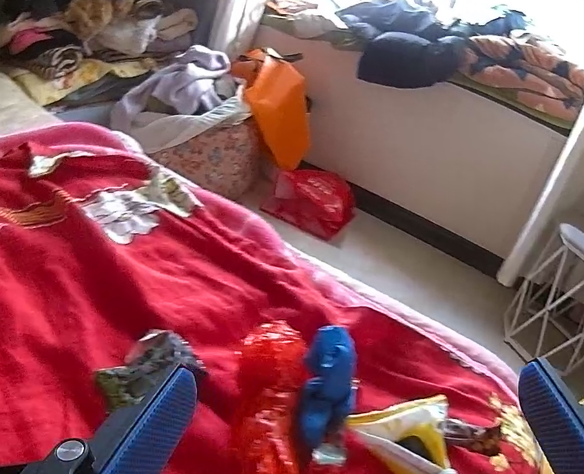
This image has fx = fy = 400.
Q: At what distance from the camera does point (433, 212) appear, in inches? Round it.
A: The camera is 60in from point (433, 212).
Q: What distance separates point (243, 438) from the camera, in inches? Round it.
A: Approximately 8in.
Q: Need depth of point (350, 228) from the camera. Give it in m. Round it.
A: Approximately 1.55m.
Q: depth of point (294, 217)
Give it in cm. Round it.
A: That's 150cm.
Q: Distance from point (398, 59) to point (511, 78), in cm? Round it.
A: Looks like 42cm.
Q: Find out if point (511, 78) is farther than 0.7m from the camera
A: yes
